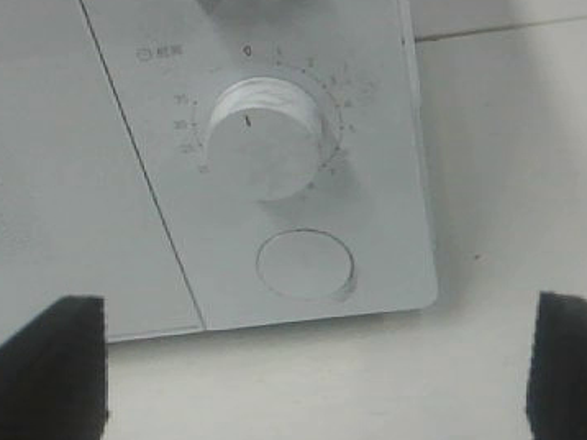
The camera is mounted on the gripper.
Still short of the round button at <305, 263> after the jaws advance 7 cm straight ahead?
=> Yes.
Still short of the microwave at <105, 61> after the jaws advance 30 cm straight ahead?
=> No.
Still short of the smaller timer knob at <264, 138> after the jaws advance 6 cm straight ahead?
=> Yes.
Tell me how to nudge the arm so it's aiming right at the microwave at <105, 61>. [centimetres] Just the number. Positive means right and up.
=> (-6.4, 0.4)
The gripper needs to line up with the smaller timer knob at <264, 138>; what side-to-side move does that take (centimetres)? Just the number. Use signs: + is right.
=> -1.4
